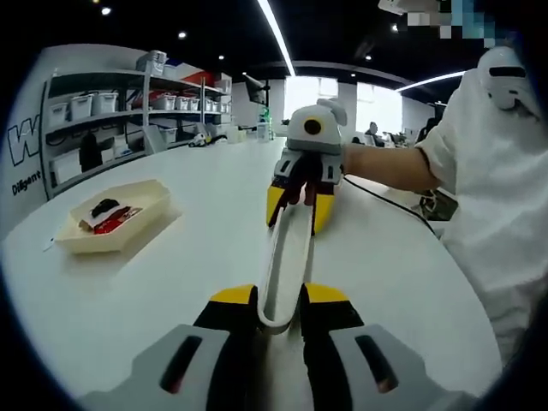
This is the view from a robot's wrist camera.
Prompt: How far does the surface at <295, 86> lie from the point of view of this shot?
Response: Approximately 4756 millimeters.

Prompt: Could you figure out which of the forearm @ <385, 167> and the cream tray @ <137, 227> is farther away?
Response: The forearm.

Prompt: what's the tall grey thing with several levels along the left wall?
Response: a storage shelf

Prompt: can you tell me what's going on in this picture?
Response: a gripper's jaws are at a long pale channel-shaped piece on a white table, with another yellow-tipped gripper at its far end, a person in white on the right and a shallow cream container on the left.

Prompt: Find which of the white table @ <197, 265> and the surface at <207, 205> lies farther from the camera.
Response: The surface at <207, 205>.

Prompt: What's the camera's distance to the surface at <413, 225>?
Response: Approximately 205 millimeters.

